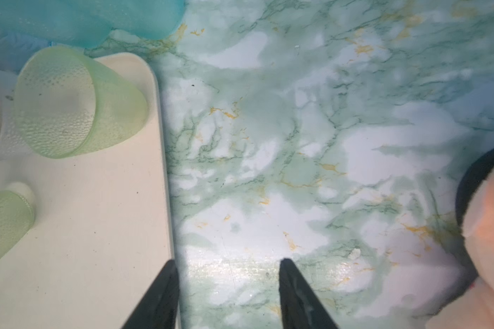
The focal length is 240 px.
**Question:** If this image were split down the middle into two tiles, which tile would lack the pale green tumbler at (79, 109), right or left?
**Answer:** right

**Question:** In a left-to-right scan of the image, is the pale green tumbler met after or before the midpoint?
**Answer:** before

